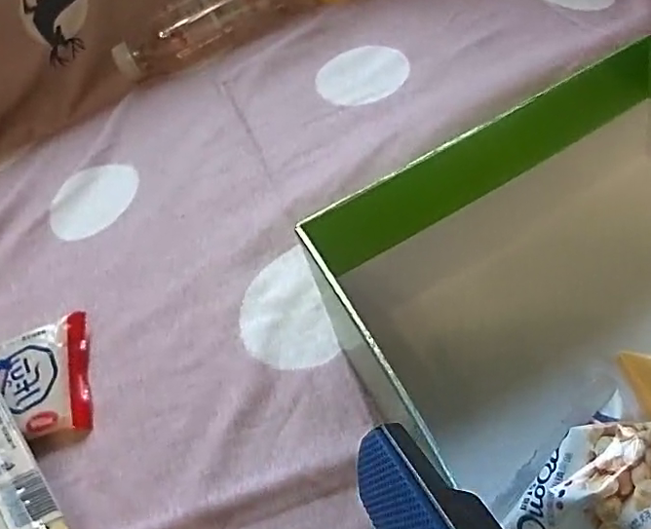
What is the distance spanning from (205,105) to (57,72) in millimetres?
191

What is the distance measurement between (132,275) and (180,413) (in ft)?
0.342

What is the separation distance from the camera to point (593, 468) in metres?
0.162

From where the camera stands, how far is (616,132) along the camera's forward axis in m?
0.270

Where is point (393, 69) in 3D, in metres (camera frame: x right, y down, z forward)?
(0.052, -0.131, 0.400)

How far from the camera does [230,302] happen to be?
0.991ft

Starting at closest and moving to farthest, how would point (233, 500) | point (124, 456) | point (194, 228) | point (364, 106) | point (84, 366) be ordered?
1. point (233, 500)
2. point (124, 456)
3. point (84, 366)
4. point (194, 228)
5. point (364, 106)

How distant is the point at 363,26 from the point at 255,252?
0.233 meters

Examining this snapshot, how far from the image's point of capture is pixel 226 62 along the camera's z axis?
0.467 m

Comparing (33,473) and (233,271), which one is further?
(233,271)

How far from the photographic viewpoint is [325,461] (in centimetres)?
23.2

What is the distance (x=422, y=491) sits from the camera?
9.6 cm

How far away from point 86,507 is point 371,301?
0.156 metres

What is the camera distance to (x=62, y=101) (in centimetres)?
52.7

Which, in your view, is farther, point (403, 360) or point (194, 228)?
point (194, 228)

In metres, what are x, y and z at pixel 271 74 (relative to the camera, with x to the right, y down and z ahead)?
(-0.036, -0.142, 0.436)

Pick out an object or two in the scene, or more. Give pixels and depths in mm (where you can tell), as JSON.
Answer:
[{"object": "nut packet", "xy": [621, 493], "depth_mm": 150}, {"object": "green box", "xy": [491, 192], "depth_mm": 254}, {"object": "clear bottle", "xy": [209, 18]}]

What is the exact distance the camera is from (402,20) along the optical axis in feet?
1.449
